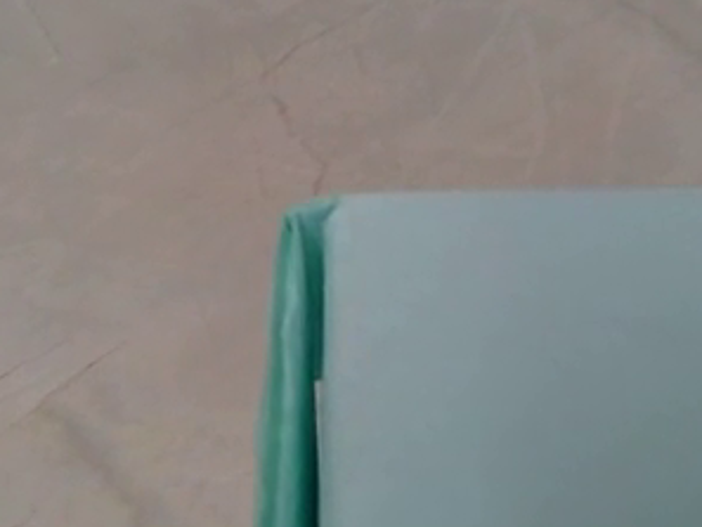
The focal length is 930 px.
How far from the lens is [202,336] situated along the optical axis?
0.187 meters

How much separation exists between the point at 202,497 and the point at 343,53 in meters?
0.129

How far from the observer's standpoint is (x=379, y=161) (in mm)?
223

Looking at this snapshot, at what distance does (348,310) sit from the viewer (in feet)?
0.196

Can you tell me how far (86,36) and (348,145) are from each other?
7.6cm

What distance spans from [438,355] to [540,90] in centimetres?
20.1

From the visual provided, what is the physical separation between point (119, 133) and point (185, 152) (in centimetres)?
1.7

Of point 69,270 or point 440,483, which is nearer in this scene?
point 440,483

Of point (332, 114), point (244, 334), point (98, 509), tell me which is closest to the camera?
point (98, 509)

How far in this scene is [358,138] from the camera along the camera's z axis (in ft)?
0.747

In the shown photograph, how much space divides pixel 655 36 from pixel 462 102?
69mm

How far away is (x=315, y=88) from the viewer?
9.34 inches

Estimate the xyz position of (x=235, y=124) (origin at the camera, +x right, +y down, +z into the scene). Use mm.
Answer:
(-28, -34, 226)

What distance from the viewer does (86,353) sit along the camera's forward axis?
0.181m

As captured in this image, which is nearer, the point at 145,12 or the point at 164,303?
the point at 164,303

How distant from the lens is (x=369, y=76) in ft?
0.795

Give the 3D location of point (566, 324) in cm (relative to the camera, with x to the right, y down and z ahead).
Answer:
(1.3, 0.4, 5.9)

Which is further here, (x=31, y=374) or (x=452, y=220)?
(x=31, y=374)

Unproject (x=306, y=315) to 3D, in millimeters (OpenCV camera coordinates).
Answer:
(-3, 4, 63)

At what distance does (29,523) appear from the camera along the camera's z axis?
15.9 cm

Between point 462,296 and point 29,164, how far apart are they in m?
0.172

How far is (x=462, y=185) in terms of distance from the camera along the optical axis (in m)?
0.222

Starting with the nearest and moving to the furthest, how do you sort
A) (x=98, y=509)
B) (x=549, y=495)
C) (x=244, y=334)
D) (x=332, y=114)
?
1. (x=549, y=495)
2. (x=98, y=509)
3. (x=244, y=334)
4. (x=332, y=114)
